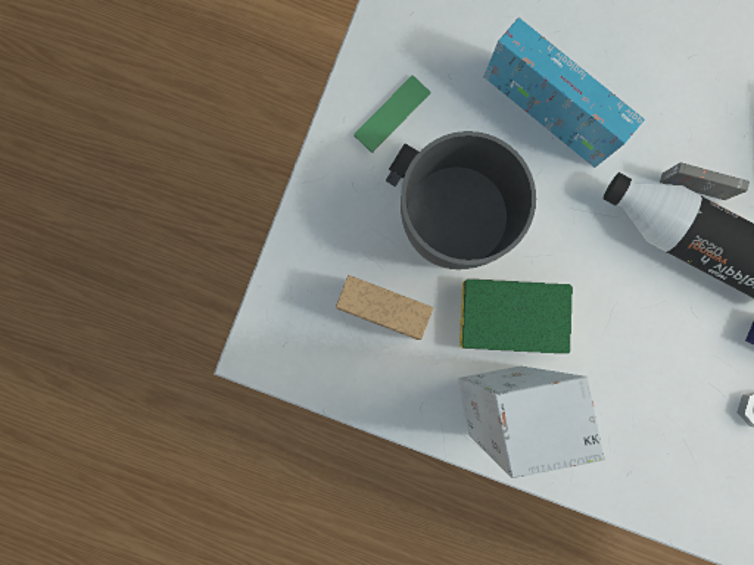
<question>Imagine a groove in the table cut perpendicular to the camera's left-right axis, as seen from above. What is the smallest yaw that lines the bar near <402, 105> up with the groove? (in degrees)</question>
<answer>approx. 43°</answer>
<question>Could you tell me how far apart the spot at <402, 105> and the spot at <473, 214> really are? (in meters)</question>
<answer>approx. 0.132 meters</answer>
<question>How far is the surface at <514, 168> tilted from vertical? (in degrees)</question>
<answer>approx. 2°</answer>
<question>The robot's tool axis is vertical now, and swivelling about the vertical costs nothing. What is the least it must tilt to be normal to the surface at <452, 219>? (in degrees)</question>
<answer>approx. 0°</answer>
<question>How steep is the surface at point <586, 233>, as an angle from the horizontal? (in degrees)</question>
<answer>approx. 0°</answer>
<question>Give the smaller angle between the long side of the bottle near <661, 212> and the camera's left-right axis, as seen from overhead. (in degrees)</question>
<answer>approx. 28°</answer>
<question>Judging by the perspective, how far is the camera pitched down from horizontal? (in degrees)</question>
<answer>approx. 86°</answer>
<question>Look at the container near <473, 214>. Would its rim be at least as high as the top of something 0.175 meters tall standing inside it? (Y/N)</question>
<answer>N</answer>
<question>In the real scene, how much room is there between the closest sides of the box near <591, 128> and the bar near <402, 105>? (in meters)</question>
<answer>approx. 0.057 meters</answer>
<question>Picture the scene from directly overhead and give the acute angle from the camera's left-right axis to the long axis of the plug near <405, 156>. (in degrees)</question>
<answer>approx. 59°</answer>
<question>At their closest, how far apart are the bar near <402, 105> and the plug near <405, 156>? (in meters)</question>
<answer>approx. 0.017 meters</answer>
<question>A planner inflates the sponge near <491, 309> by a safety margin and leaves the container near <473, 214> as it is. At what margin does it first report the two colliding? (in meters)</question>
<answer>approx. 0.009 meters</answer>
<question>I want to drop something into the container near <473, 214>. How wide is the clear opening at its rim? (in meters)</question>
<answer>approx. 0.111 meters</answer>
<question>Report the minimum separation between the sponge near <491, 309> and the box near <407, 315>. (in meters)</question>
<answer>approx. 0.031 meters</answer>
